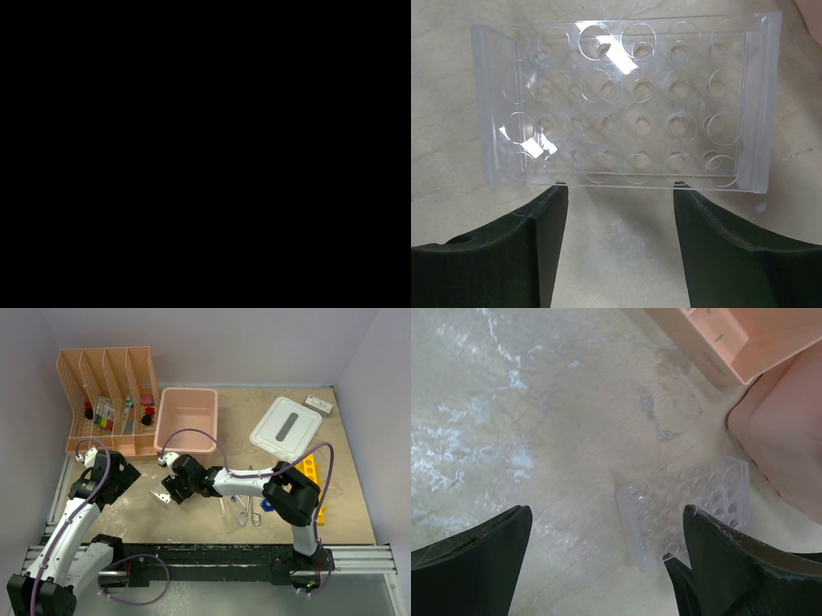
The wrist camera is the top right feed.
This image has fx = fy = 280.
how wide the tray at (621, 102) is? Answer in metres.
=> 0.092 m wide.
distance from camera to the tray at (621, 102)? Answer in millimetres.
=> About 157 mm.
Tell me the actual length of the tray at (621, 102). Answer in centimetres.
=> I'd guess 16.9 cm.
